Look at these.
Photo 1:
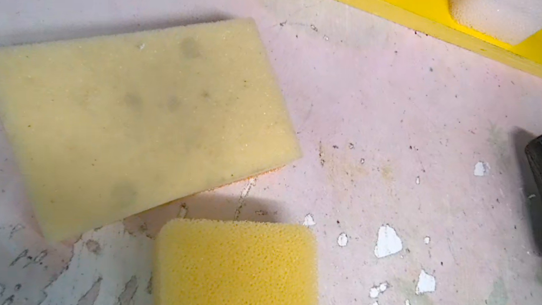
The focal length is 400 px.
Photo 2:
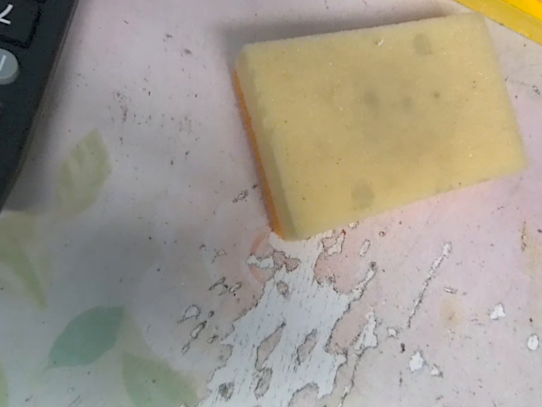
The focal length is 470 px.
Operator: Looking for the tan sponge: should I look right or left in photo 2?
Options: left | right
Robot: right
